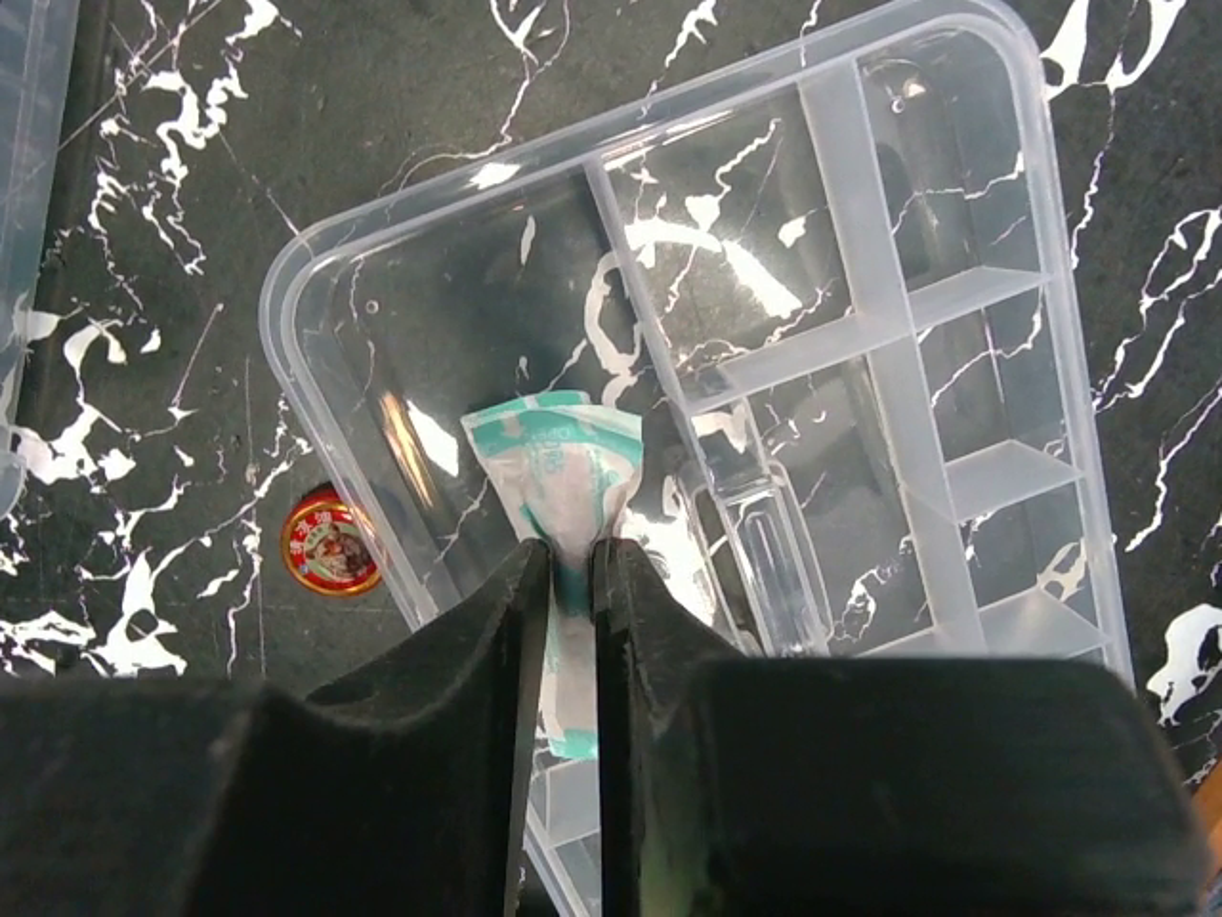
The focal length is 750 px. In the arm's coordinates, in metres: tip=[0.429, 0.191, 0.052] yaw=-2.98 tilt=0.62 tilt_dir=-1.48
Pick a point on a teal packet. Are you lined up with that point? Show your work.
Teal packet: pixel (554, 457)
Going straight down, the gripper lands at: (571, 549)
Error right in the image: about -0.003 m
Error up in the image: about 0.018 m
Image right, in the arm's axes = (cos(yaw), sin(yaw)) = (cos(-2.98), sin(-2.98)) = (-0.987, -0.161)
Image up, in the arm's axes = (-sin(yaw), cos(yaw)) = (0.161, -0.987)
Move = error right * image right + error up * image up = -0.003 * (-0.987, -0.161) + 0.018 * (0.161, -0.987) = (0.006, -0.017) m
New position = tip + move = (0.429, 0.191) + (0.006, -0.017) = (0.435, 0.174) m
Length of the move = sqrt(0.006^2 + (-0.017)^2) = 0.018 m
Lined up (within 0.02 m)? 0.018 < 0.02, so yes
